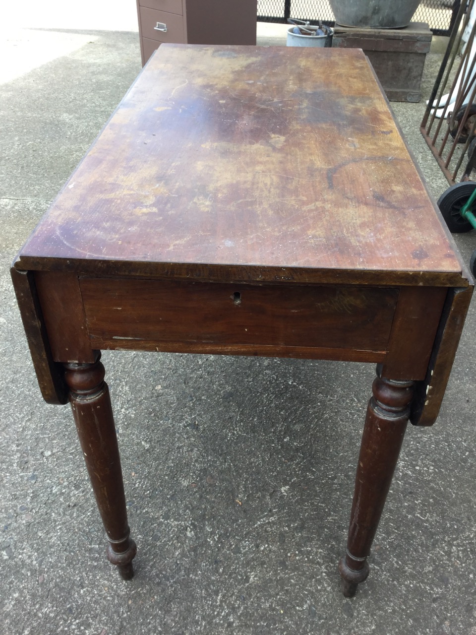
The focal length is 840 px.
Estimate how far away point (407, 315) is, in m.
1.296
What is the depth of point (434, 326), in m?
1.300
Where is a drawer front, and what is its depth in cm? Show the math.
Position in the image: (237, 313)
Edge pixels: (85, 308), (389, 319)
Size in pixels = √((389 − 85)² + (319 − 308)²) = 304 px
Real size ≈ 47.8 cm
Depth = focal length × real size ÷ size in pixels = 840 × 47.8 ÷ 304 = 132.1 cm
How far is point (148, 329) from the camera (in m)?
1.338
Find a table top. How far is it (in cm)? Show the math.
Position in the image: (250, 178)
Edge pixels: (72, 178), (421, 181)
Size in pixels = √((421 − 72)² + (181 − 178)²) = 349 px
Real size ≈ 58.5 cm
Depth = focal length × real size ÷ size in pixels = 840 × 58.5 ÷ 349 = 140.8 cm
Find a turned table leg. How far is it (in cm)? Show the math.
Position in the image: (375, 473)
Edge pixels: (348, 597), (394, 381)
Size in pixels = √((394 − 348)² + (597 − 381)²) = 221 px
Real size ≈ 36.5 cm
Depth = focal length × real size ÷ size in pixels = 840 × 36.5 ÷ 221 = 138.7 cm
